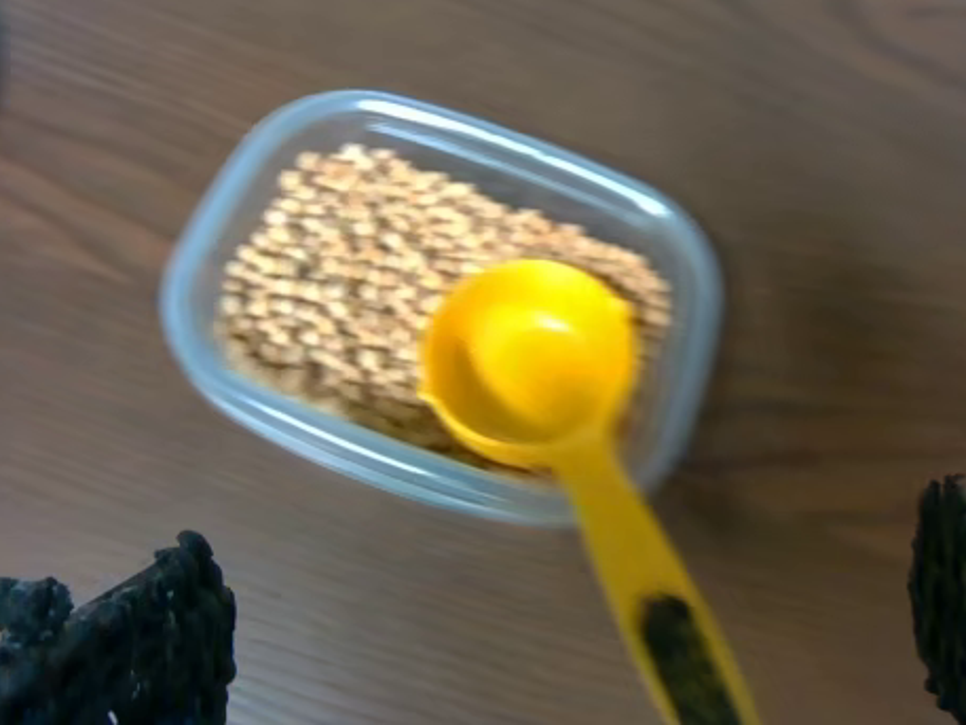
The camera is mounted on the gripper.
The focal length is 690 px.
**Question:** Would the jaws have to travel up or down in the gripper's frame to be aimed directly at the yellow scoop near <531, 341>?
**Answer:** Down

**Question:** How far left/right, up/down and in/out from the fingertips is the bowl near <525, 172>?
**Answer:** Left 8 mm, up 25 mm and forward 169 mm

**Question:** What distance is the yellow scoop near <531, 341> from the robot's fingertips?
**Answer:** 144 mm

